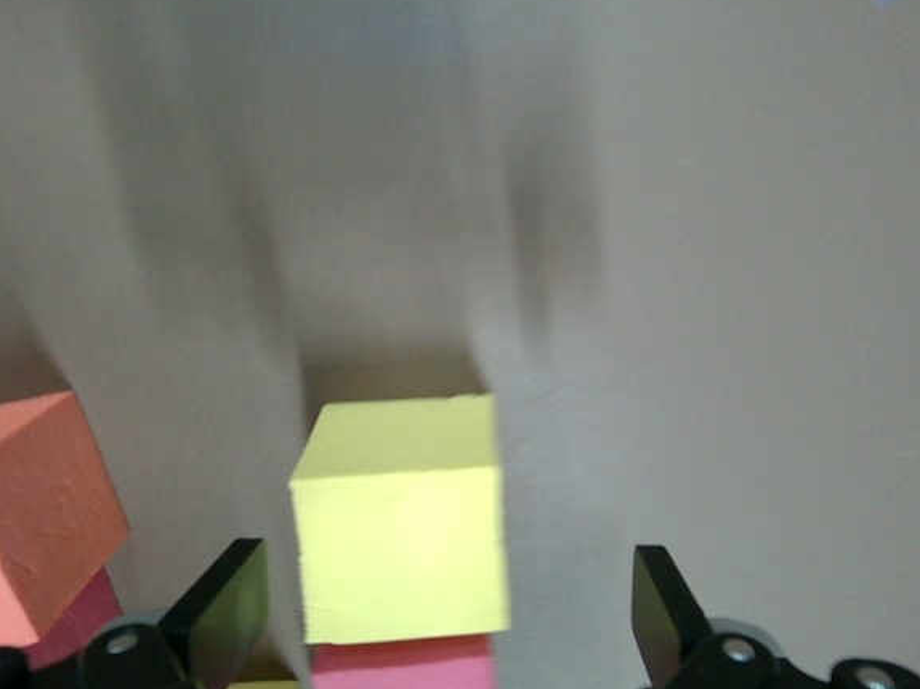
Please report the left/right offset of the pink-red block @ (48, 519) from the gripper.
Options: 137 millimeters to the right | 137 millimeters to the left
137 millimeters to the left

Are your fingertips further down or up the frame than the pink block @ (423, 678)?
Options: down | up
up

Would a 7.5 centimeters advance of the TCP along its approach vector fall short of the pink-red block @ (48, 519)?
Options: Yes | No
No

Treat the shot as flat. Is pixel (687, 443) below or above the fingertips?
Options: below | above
above

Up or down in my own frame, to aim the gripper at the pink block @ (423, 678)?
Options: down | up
down

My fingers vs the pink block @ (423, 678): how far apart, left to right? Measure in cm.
1.1 centimeters to the left.

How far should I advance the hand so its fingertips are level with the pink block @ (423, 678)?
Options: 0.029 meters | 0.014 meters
0.029 meters

